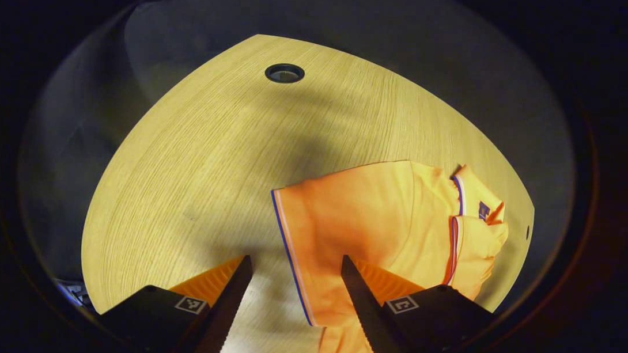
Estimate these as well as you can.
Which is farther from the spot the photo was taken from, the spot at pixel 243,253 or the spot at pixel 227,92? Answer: the spot at pixel 227,92
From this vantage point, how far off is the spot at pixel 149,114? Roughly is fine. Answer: 6 in
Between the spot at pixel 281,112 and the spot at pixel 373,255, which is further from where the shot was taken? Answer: the spot at pixel 281,112
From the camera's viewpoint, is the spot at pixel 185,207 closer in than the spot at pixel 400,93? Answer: yep
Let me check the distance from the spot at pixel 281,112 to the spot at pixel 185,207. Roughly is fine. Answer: 6 in
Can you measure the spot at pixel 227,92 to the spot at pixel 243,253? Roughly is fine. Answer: 8 in
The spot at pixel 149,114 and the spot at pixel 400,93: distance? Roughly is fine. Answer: 14 in
